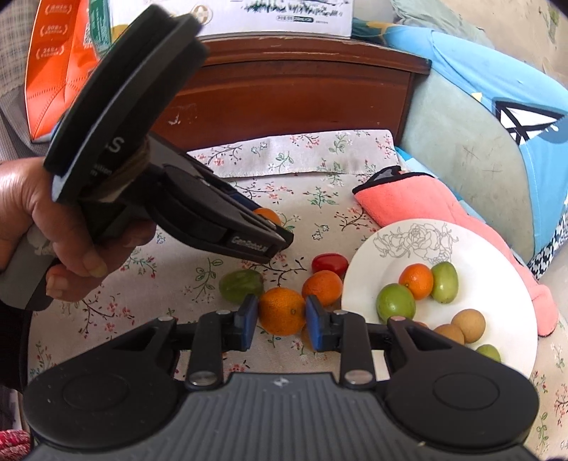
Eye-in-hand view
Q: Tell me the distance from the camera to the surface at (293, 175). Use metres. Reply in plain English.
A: Depth: 0.343 m.
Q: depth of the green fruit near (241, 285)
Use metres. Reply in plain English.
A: Looks like 0.192 m.
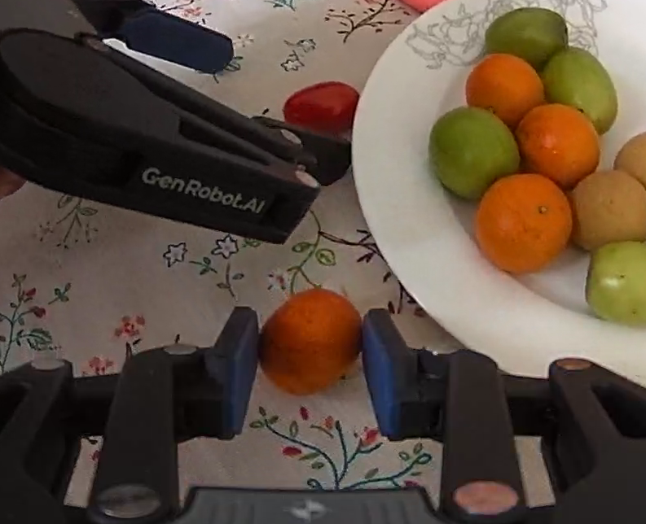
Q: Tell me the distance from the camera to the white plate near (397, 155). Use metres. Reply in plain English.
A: Depth: 0.214 m.
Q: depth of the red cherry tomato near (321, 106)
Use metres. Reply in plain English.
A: Looks like 0.227 m.
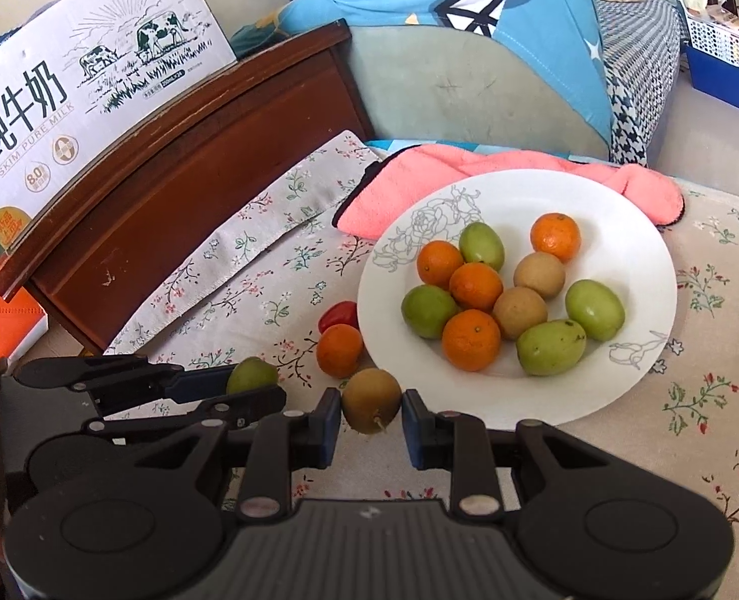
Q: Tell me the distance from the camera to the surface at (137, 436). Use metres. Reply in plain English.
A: Depth: 0.120 m.
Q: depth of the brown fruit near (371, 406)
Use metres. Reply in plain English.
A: Looks like 0.135 m.
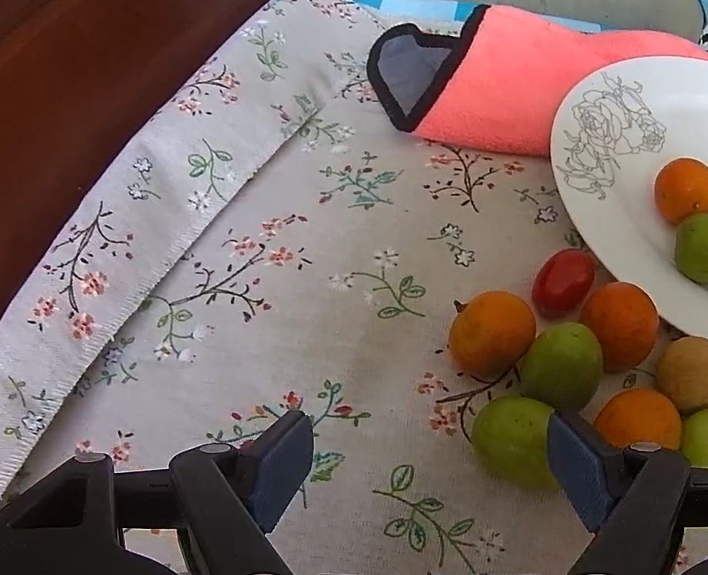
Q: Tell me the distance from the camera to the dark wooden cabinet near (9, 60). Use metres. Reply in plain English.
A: Depth: 0.182 m.
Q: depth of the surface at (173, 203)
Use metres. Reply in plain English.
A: Looks like 0.255 m.
